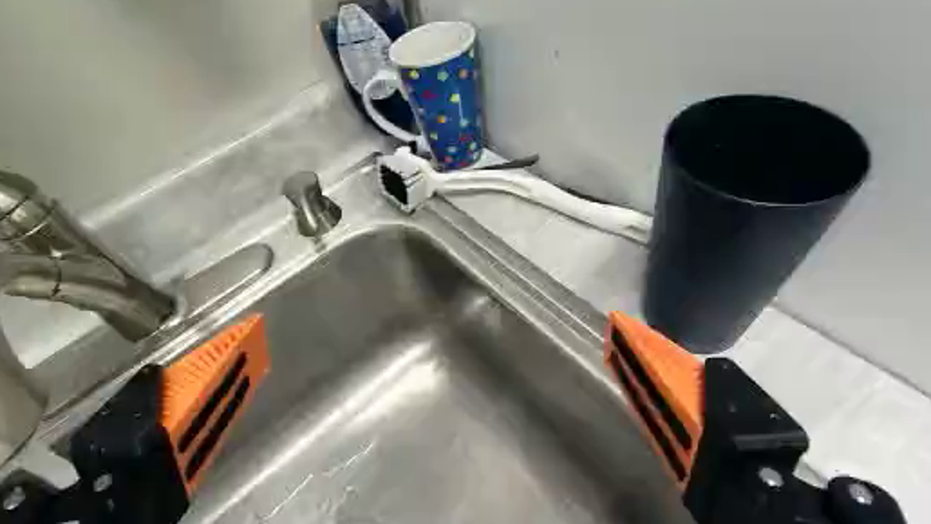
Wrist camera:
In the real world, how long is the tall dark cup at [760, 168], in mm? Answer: 162 mm
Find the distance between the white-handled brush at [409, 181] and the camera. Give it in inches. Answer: 17.5 in
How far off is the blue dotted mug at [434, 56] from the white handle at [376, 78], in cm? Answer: 6.3 cm
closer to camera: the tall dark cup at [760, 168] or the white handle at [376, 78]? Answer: The tall dark cup
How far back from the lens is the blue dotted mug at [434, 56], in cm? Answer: 42.0 cm
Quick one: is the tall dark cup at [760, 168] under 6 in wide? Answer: Yes
